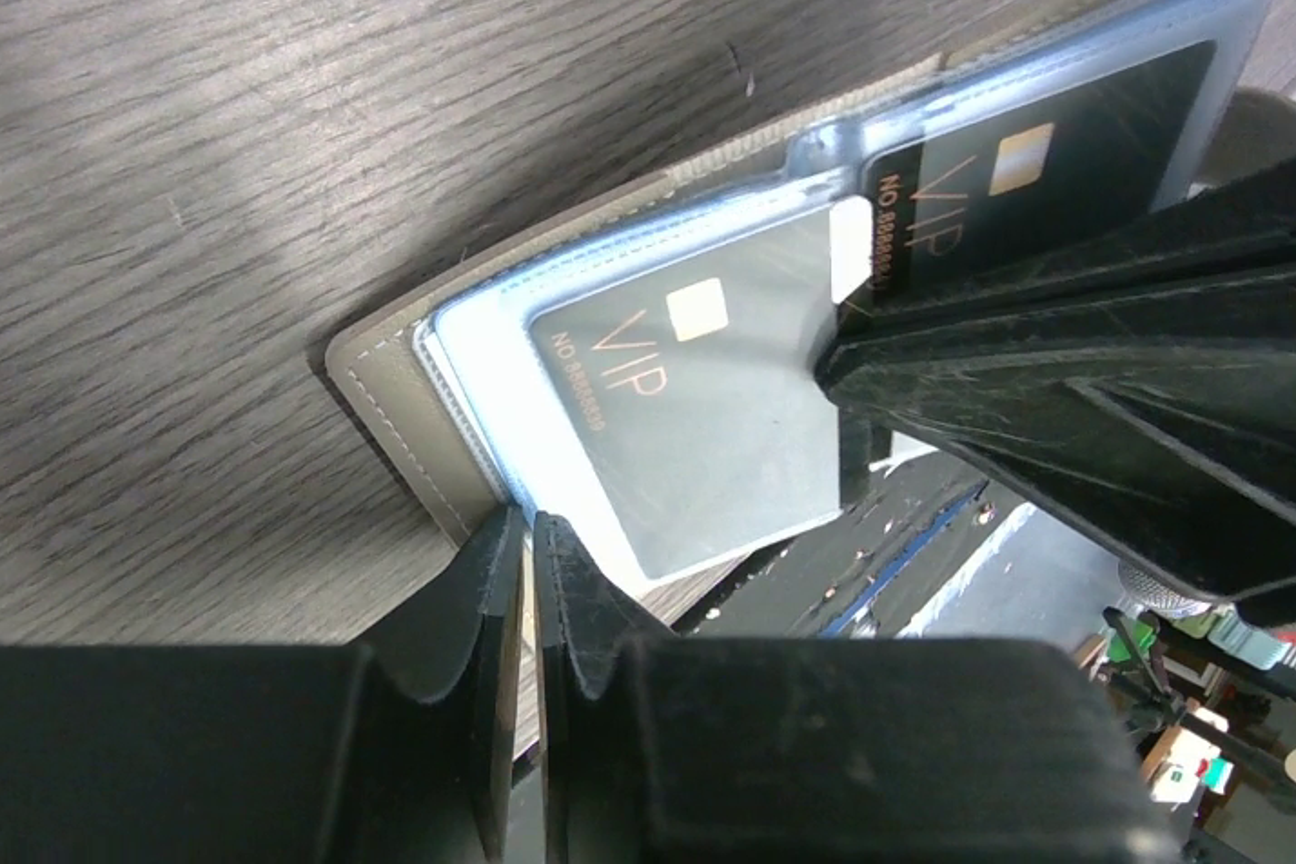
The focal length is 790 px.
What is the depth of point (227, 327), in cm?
10.6
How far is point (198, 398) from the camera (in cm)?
10.7
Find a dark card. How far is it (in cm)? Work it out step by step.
Pixel: (1037, 178)
Edge pixels: (873, 236), (1184, 126)
Size in the image = √((1184 - 873)² + (236 - 126)²) = 330 px
Physical size ≈ 5.3 cm
Distance from the camera = focal length × physical size / size in the image = 790 × 5.3 / 330 = 12.7 cm
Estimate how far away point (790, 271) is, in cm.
12.9
